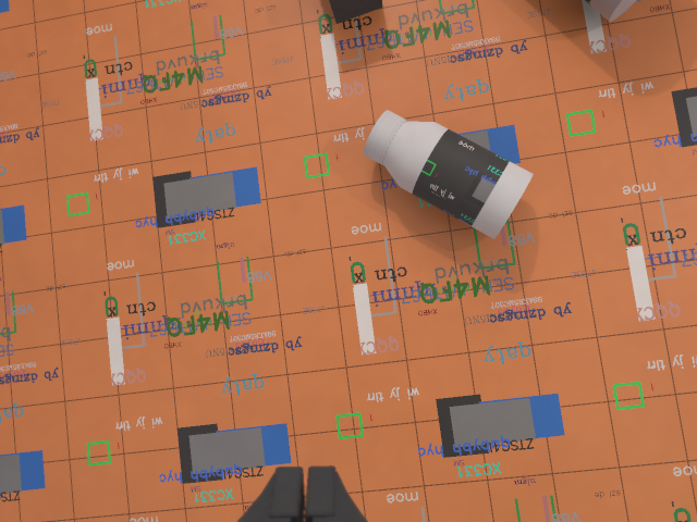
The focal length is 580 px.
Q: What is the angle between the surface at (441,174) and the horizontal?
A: roughly 21 deg
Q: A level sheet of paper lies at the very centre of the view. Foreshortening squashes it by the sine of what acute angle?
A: roughly 81 deg
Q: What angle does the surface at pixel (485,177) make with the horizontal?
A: roughly 5 deg
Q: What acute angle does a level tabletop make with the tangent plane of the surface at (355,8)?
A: roughly 90 deg
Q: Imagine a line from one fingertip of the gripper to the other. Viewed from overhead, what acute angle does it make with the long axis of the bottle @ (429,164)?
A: roughly 32 deg
